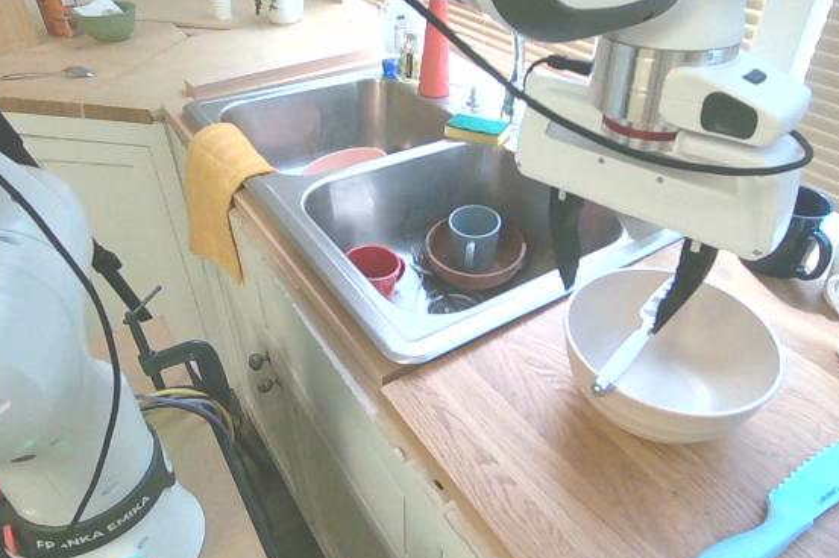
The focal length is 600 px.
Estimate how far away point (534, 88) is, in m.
0.45
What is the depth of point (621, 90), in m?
0.37
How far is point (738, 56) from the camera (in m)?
0.36
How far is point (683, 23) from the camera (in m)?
0.34
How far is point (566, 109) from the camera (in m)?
0.43
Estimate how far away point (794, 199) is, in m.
0.36
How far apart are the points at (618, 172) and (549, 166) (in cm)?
5.8
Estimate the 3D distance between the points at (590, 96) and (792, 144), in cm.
12.3
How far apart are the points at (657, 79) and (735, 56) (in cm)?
4.9
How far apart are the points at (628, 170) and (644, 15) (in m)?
0.12
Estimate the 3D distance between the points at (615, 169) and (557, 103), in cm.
6.4
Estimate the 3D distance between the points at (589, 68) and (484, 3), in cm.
12.6
